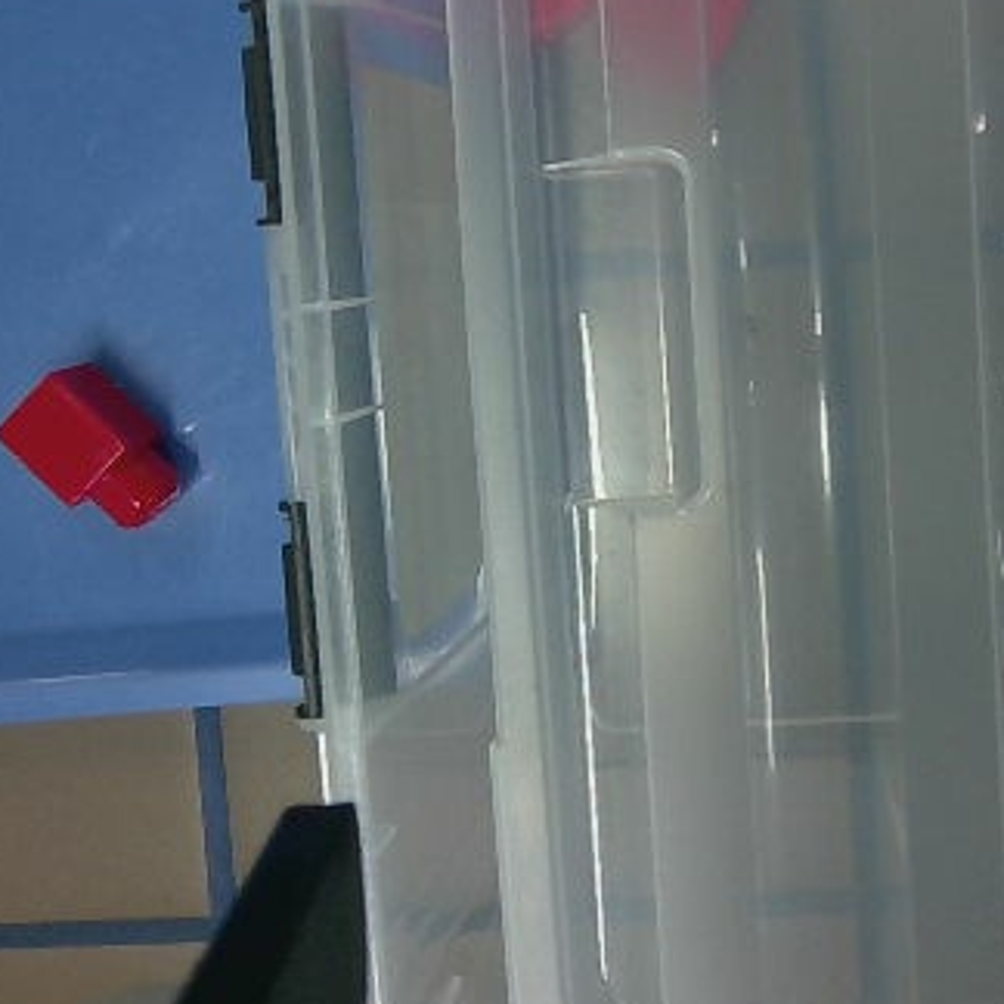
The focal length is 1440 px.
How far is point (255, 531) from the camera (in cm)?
51.7
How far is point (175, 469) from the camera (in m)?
0.514
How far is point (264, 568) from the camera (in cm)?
51.8
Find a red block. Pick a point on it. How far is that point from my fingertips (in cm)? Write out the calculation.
Where the fingertips would meet: pixel (792, 828), depth: about 16.0 cm
Red block: pixel (91, 444), depth: about 48.5 cm
Forward = object depth - fingertip depth = 48.5 - 16.0 = 32.5 cm
Right of the fingertips: about -21.1 cm
Down from the fingertips: about -1.3 cm
Distance = sqrt(forward^2 + right^2 + down^2) = sqrt(32.5^2 + (-21.1)^2 + (-1.3)^2) = 38.8 cm
